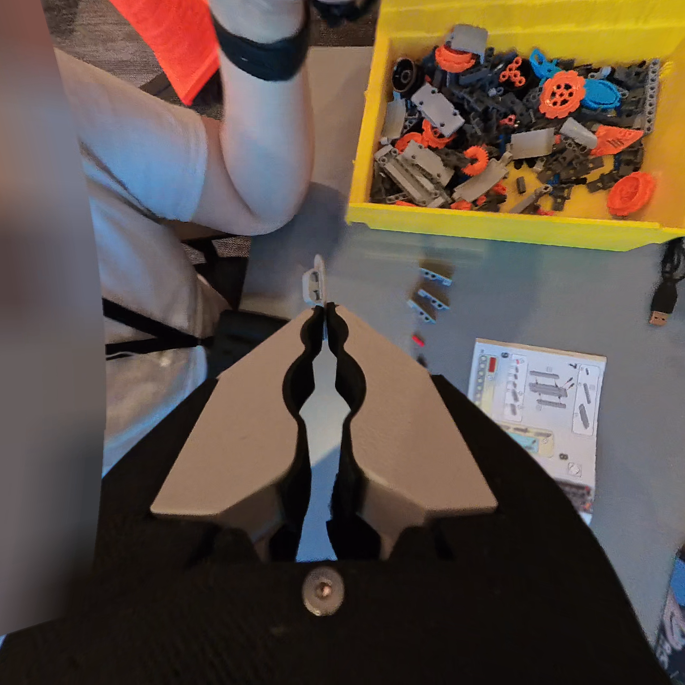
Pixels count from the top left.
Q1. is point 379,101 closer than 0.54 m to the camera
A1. Yep.

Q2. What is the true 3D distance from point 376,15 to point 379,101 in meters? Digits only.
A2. 1.077

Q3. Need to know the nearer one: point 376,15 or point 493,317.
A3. point 493,317

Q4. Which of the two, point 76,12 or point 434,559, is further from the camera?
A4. point 76,12

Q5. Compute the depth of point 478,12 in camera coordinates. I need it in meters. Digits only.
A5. 0.343

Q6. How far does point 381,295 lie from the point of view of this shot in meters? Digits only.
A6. 0.423

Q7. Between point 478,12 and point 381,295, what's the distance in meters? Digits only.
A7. 0.281

